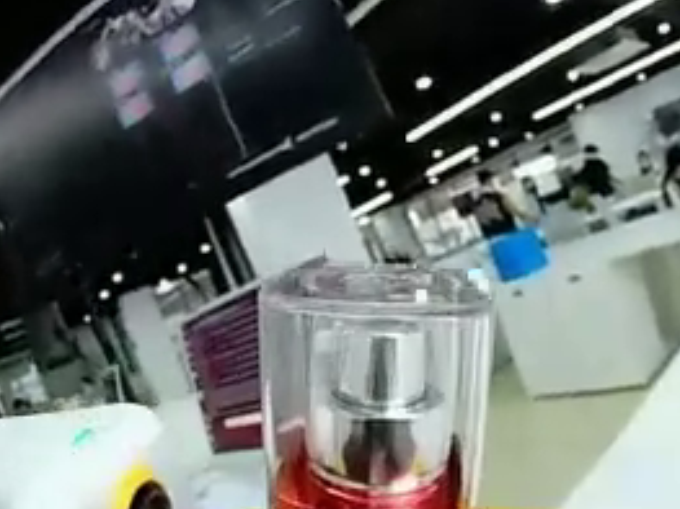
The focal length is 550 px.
Q1. how far away is point x=626, y=169 from the camera in this shot
No need to be exact. Spell it out.
A1. Four hundred fifty-two centimetres

Q2. how far away is point x=435, y=388 from the camera in this shot
No need to be exact. Spell it out.
A2. Eight centimetres

Q3. how far away is point x=629, y=414 from the camera in this shot
No need to be exact. Spell it out.
A3. Two hundred twenty-five centimetres

Q4. how far away is point x=554, y=223 from the camera in this shot
No need to be exact. Spell it out.
A4. Four hundred forty-one centimetres

Q5. how far away is point x=471, y=355 from the camera in this shot
No need to be exact. Spell it out.
A5. Nine centimetres

Q6. how far away is point x=29, y=99 from the camera in this shot
No need to be exact. Spell it out.
A6. Sixty-nine centimetres

